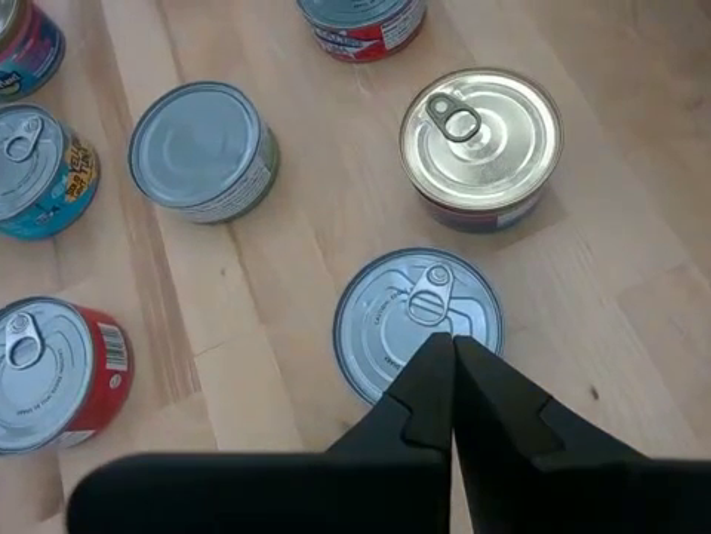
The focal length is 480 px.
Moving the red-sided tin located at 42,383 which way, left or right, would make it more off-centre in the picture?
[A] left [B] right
A

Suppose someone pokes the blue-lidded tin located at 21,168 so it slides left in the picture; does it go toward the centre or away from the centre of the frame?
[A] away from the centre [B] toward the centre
A

